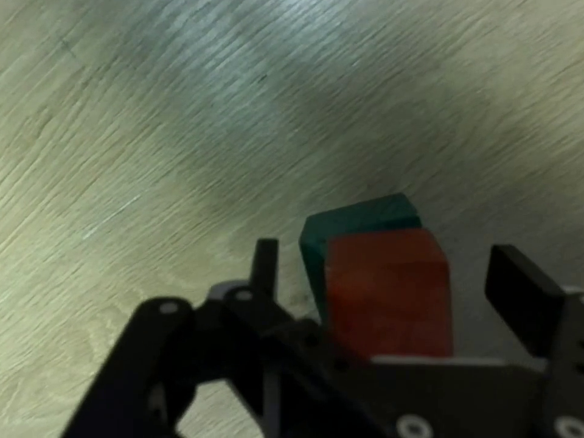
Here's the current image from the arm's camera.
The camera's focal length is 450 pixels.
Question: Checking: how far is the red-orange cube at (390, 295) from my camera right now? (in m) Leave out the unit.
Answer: 0.154

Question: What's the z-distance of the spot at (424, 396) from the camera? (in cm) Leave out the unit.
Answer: 8.5

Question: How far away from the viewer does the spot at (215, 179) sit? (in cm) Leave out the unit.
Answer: 23.0

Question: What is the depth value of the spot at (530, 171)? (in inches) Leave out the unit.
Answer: 8.4

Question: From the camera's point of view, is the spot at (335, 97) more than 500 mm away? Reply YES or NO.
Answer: NO

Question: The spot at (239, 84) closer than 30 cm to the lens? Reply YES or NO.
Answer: YES

